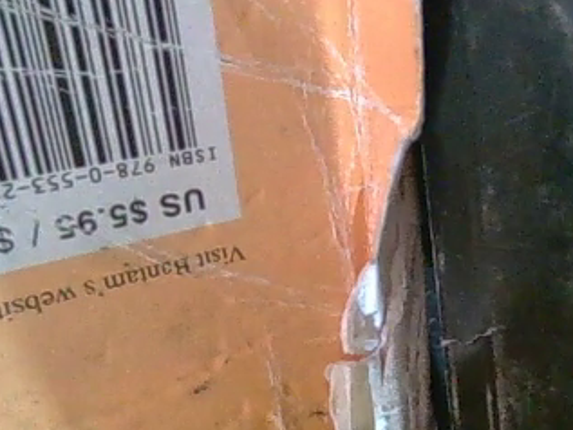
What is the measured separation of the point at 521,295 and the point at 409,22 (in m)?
0.04

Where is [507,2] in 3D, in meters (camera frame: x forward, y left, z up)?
(0.077, -0.025, 0.024)

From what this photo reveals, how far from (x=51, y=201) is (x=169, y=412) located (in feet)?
0.10

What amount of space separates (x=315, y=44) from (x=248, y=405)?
48 mm

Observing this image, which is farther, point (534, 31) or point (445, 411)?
point (445, 411)

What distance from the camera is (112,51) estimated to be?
82 millimetres

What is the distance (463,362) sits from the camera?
97 mm

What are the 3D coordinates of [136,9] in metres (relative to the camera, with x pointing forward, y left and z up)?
(0.082, 0.016, 0.023)

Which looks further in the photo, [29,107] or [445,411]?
[445,411]

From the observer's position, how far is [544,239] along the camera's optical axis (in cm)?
8.0

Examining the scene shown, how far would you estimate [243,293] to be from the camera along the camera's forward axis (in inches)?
3.69

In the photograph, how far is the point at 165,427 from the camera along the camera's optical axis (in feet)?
0.29

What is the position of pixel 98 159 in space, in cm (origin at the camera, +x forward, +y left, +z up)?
(8.4, 2.1, 0.6)

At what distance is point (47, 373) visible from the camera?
3.33 inches

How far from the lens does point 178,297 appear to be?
9.0 centimetres

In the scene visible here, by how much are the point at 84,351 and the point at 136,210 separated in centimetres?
1.7

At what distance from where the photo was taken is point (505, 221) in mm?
85

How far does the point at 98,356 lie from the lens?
0.283ft
